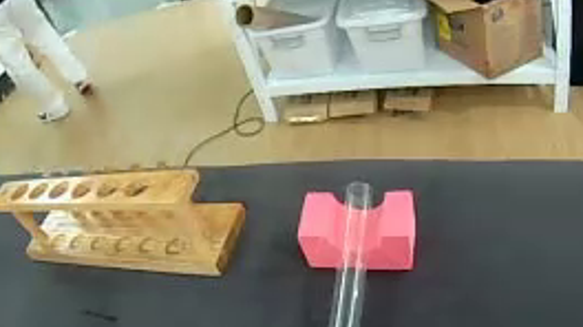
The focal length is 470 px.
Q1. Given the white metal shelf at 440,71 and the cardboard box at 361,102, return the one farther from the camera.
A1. the cardboard box

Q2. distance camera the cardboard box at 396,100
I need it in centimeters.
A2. approximately 159.0 centimetres

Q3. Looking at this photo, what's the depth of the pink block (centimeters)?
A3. approximately 30.2 centimetres

